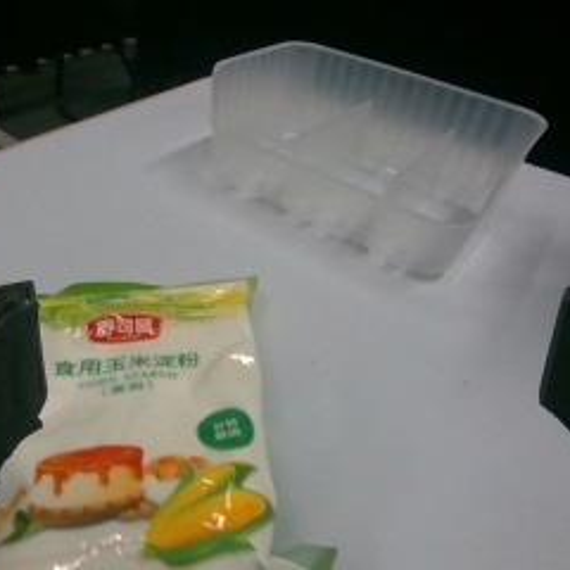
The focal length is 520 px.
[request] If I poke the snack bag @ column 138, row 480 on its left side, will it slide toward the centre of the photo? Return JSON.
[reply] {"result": "yes"}
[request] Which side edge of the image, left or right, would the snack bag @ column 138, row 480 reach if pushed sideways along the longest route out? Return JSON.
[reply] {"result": "right"}
